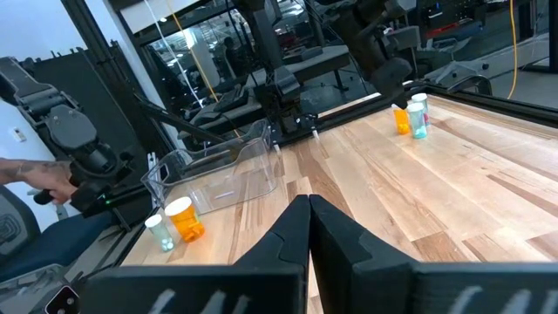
Prompt: Poking the white cap @ (419, 97) so it moves away from the image's vertical centre line: right or left side?
Response: left

Prompt: Would it be a mistake to describe the white cap @ (419, 97) as being to the right of the orange bottle @ (180, 209) in this photo?
Response: no

